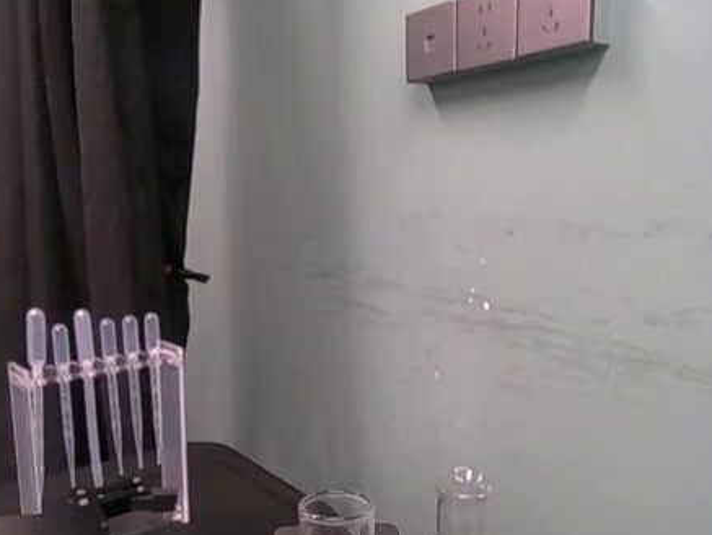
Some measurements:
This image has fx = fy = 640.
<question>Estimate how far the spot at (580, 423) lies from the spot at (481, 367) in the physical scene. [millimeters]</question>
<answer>~152 mm</answer>
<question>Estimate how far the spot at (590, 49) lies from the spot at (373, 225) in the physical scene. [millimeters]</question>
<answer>~401 mm</answer>
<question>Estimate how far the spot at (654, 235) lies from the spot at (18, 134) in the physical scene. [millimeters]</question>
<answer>~951 mm</answer>
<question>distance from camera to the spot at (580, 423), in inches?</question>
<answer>~29.9 in</answer>
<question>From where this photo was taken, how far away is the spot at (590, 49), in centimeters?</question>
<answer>~73.1 cm</answer>
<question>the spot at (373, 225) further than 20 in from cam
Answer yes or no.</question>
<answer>Yes</answer>
